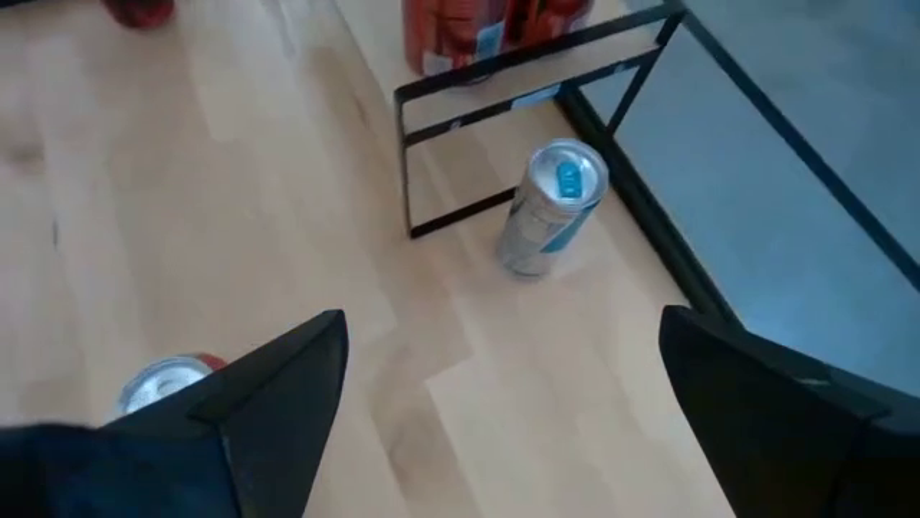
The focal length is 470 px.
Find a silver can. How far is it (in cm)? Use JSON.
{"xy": [564, 184], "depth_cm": 30.3}
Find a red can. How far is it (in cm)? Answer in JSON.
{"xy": [452, 28], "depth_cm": 25.6}
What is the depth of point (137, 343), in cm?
37.1
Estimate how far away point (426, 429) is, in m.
0.36
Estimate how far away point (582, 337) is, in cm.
40.1
